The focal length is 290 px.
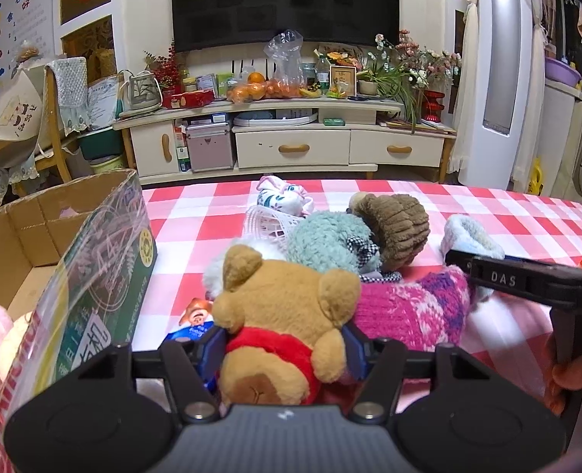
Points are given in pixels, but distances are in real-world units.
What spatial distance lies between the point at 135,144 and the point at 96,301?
1333mm

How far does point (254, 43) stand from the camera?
122.1 cm

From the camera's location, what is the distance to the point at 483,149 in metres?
1.181

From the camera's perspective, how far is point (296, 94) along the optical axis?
3.884ft

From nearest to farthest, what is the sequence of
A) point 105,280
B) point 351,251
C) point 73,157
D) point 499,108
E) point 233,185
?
point 105,280 → point 351,251 → point 233,185 → point 499,108 → point 73,157

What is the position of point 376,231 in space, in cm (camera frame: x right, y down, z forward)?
(7.5, -0.5, 24.5)

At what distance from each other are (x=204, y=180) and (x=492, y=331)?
1.396m

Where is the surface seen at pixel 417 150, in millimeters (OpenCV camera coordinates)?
(640, -444, 1312)

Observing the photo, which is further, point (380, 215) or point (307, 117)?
point (307, 117)

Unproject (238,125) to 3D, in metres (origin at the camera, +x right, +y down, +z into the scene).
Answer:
(-0.240, -0.517, 1.241)

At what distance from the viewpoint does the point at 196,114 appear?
45.42 inches

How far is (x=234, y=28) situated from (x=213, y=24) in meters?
0.112

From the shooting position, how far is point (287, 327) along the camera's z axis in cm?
12.0

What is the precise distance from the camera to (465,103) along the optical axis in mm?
1148

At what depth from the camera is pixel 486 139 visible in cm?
114.9

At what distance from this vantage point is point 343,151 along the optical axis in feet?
4.271

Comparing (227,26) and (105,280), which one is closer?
(105,280)

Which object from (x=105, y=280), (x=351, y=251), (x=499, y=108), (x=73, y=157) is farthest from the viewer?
(x=73, y=157)

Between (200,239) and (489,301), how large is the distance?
12.28 inches

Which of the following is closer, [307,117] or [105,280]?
[105,280]

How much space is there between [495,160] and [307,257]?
148.4cm

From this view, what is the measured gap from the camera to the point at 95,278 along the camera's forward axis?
0.150 metres

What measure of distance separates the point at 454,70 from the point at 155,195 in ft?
5.023
